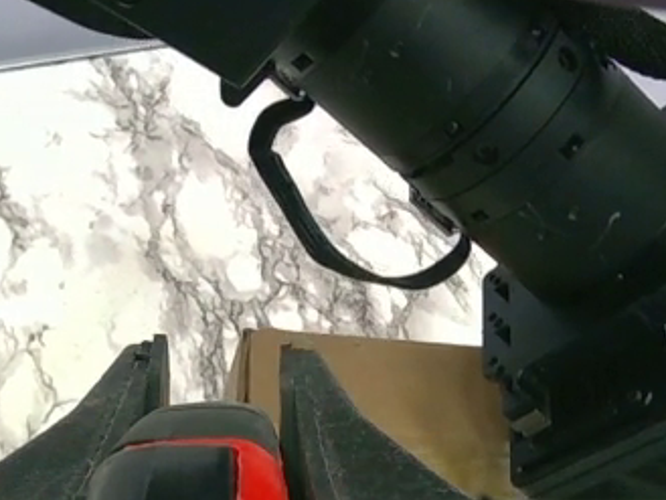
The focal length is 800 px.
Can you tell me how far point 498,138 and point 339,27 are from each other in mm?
44

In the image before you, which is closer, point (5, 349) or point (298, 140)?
point (5, 349)

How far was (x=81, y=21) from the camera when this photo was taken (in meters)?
0.156

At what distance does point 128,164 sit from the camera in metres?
0.562

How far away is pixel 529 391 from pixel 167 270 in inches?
13.07

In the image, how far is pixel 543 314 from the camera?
0.220 metres

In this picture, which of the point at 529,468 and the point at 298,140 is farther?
the point at 298,140

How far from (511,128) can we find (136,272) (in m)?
0.356

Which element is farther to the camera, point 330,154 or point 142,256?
point 330,154

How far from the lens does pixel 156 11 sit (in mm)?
150

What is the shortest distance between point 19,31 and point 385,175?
32.6 centimetres

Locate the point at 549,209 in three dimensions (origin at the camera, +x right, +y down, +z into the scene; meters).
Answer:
(0.052, -0.010, 0.196)

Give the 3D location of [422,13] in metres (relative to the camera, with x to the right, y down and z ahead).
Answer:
(0.019, -0.050, 0.173)

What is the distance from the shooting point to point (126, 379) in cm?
12.1

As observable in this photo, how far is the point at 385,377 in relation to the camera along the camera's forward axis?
10.18 inches

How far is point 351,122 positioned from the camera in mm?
195

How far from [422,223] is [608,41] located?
1.290 ft

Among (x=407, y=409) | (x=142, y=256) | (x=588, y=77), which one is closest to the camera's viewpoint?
(x=588, y=77)

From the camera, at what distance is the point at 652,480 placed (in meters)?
0.216

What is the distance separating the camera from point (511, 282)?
0.792 ft

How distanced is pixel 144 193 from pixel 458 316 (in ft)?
0.754

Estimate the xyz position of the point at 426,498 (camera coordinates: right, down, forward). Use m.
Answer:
(0.009, 0.025, 0.079)

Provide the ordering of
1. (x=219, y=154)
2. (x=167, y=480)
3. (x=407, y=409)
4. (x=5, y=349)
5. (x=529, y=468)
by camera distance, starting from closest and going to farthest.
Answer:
(x=167, y=480), (x=529, y=468), (x=407, y=409), (x=5, y=349), (x=219, y=154)
